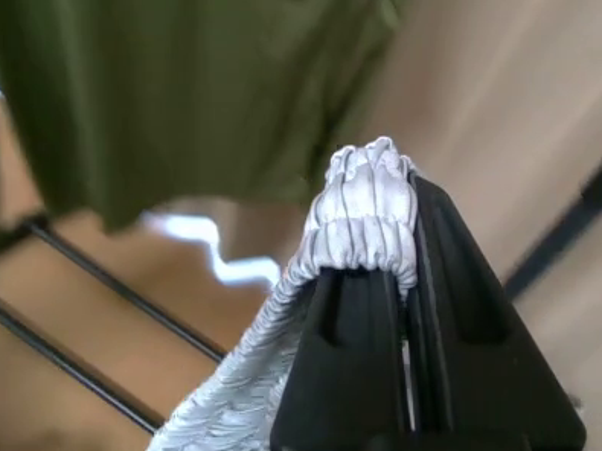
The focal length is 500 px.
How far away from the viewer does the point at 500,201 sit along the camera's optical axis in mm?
633

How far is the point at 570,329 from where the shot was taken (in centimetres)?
71.2

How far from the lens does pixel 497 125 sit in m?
0.571

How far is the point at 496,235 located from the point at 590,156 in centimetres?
17.7

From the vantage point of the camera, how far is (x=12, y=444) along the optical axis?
2.489 feet

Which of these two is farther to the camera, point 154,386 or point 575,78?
point 154,386

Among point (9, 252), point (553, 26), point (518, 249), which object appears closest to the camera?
point (553, 26)

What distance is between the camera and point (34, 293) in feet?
2.899

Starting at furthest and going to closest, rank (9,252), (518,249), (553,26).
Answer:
(9,252), (518,249), (553,26)

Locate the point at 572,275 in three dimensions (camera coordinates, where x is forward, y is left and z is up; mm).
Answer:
(649, -378, -70)

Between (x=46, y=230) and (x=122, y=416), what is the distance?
381 millimetres

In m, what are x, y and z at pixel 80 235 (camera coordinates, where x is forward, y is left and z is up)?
(0.965, 0.406, -0.018)

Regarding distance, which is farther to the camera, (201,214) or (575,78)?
(201,214)

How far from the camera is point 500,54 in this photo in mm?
517

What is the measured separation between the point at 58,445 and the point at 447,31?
78.1 cm

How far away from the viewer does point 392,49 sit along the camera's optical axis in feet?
1.904

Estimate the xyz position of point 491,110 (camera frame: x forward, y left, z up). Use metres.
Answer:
(0.564, -0.228, 0.137)

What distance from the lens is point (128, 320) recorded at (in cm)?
88.6

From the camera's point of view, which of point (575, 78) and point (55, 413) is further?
point (55, 413)

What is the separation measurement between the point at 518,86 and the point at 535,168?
0.109m

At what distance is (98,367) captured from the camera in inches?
32.82

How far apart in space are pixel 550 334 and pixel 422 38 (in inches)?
19.46

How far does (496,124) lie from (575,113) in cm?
9.0
